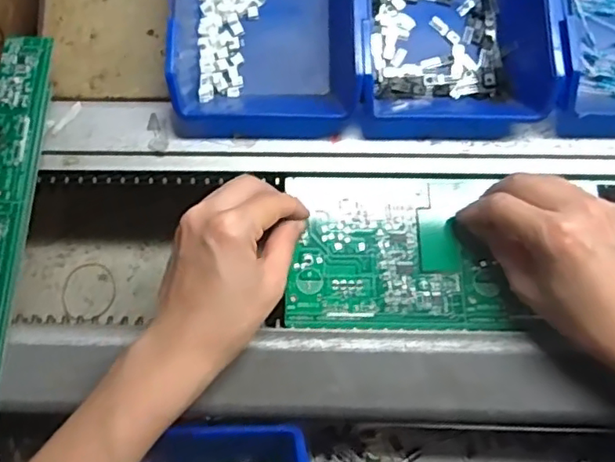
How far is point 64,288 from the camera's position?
472 mm

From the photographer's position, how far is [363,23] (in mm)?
354

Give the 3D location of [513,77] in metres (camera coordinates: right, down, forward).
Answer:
(0.137, -0.104, 0.400)

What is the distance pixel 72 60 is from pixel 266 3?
0.146 metres

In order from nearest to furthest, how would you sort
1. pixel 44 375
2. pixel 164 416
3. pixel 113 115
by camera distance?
pixel 164 416 → pixel 44 375 → pixel 113 115

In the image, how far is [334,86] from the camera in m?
0.407

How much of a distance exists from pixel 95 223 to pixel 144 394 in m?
0.207

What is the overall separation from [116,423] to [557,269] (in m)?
0.236

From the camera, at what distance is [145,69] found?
1.331 feet

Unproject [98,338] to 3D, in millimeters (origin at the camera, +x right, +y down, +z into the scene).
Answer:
(-126, 63, 363)

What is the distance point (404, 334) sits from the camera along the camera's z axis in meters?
0.374

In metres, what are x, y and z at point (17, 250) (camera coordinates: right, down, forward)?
(-0.176, 0.011, 0.355)

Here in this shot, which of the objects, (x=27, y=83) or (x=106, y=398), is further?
(x=27, y=83)

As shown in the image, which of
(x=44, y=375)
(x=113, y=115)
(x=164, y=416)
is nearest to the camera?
(x=164, y=416)

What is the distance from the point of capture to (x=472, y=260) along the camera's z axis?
0.390m

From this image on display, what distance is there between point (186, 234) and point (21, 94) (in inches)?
5.95

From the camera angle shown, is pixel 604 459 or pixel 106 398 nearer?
pixel 106 398

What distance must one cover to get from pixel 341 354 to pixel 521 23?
0.243m

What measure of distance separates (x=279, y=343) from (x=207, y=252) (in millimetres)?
81

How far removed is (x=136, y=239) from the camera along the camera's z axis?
1.575 feet

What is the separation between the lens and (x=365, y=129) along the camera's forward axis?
39.3 centimetres

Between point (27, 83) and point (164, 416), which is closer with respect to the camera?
point (164, 416)

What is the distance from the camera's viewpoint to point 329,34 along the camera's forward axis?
1.343 feet
